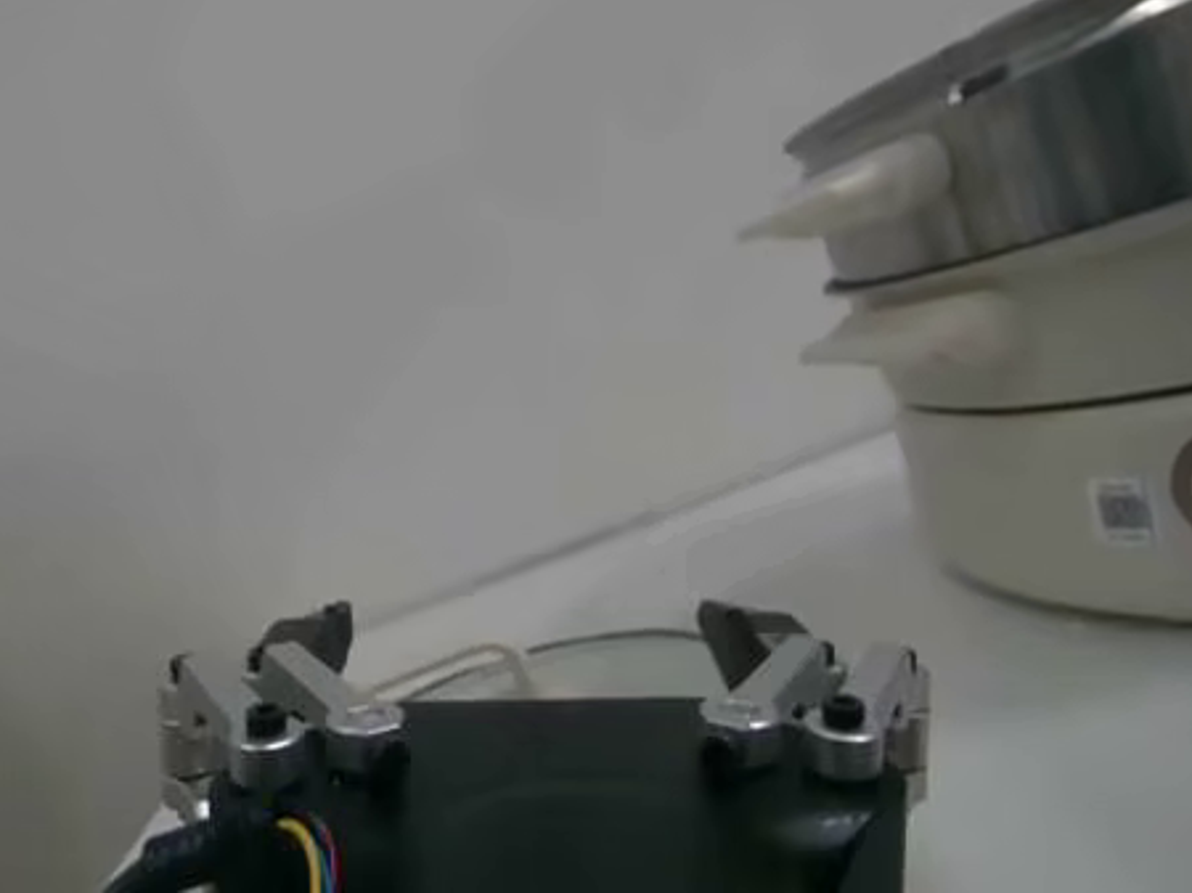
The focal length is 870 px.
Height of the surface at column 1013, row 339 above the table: 4.8 inches.
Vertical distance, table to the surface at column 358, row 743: 5.4 inches.
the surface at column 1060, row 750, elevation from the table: 0.0 inches.
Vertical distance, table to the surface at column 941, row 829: 0.0 inches.
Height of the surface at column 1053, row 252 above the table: 5.8 inches.
